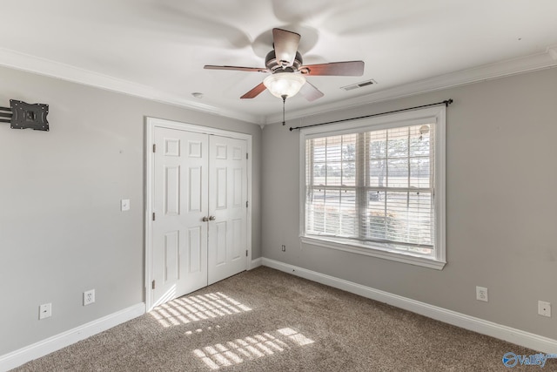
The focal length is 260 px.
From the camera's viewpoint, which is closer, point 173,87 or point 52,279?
point 52,279

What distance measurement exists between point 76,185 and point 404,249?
339cm

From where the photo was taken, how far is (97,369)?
6.48 ft

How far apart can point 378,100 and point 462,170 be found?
1167 mm

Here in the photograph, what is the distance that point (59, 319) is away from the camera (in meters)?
2.25

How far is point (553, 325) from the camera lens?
2096 millimetres

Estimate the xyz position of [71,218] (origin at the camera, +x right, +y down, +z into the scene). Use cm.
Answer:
(-187, 29, 232)

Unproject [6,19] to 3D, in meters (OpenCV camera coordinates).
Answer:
(-1.70, -1.04, 1.60)

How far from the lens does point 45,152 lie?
7.17 ft

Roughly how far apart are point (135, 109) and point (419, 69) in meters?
2.87

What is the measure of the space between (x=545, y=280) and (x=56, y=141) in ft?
14.1

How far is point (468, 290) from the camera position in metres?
2.46

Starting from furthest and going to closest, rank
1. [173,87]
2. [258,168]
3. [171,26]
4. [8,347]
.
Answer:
[258,168], [173,87], [8,347], [171,26]

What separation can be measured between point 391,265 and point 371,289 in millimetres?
411

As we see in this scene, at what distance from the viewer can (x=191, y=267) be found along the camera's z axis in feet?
10.9

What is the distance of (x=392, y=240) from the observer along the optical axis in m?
2.95

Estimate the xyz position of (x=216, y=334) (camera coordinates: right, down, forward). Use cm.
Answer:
(-59, 140, 242)

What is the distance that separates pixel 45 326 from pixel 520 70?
15.0 ft

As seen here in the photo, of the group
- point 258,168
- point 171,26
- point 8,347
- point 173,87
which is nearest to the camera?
point 171,26

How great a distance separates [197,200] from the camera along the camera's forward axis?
11.0 feet

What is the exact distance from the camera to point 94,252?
2463mm

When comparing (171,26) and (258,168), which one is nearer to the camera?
(171,26)

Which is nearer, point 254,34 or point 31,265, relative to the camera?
point 254,34
